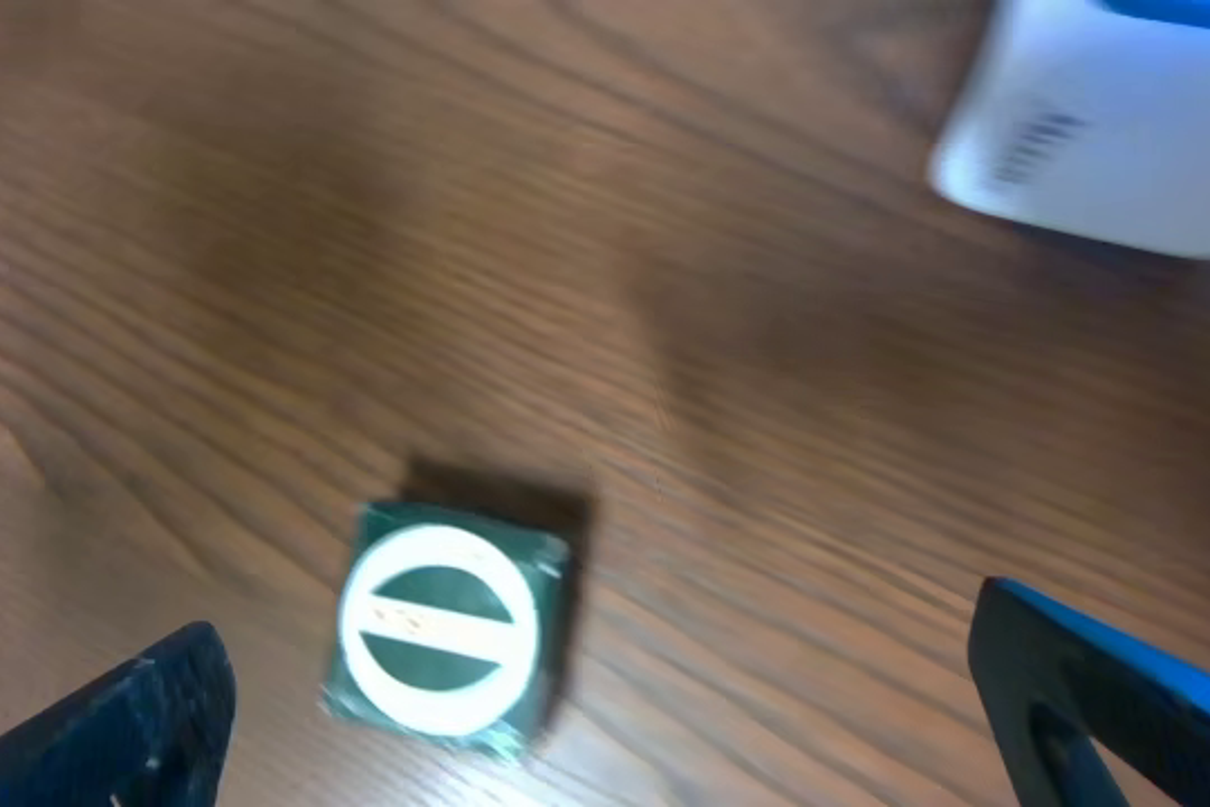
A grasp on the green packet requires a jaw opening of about 6.4 cm.
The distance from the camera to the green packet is 20.1 cm.
